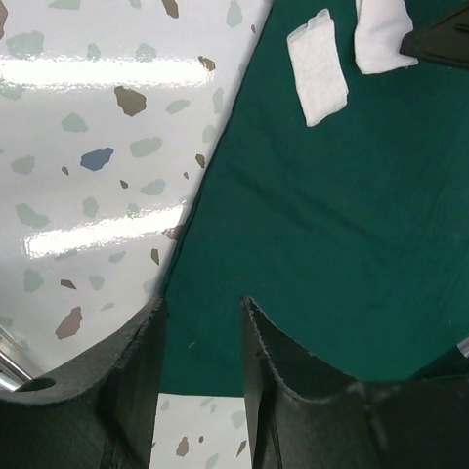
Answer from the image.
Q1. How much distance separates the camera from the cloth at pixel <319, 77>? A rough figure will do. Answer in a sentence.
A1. The camera is separated from the cloth at pixel <319, 77> by 11 in.

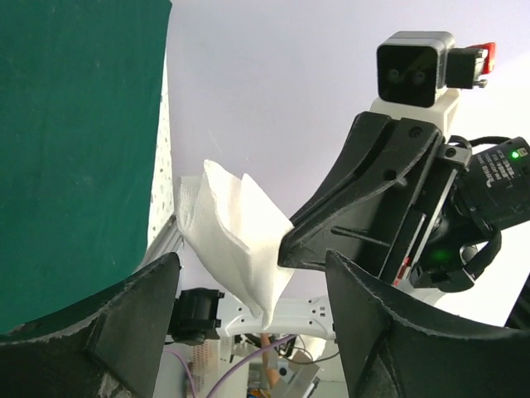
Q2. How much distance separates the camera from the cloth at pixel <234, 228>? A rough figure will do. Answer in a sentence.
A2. The camera is separated from the cloth at pixel <234, 228> by 5 in.

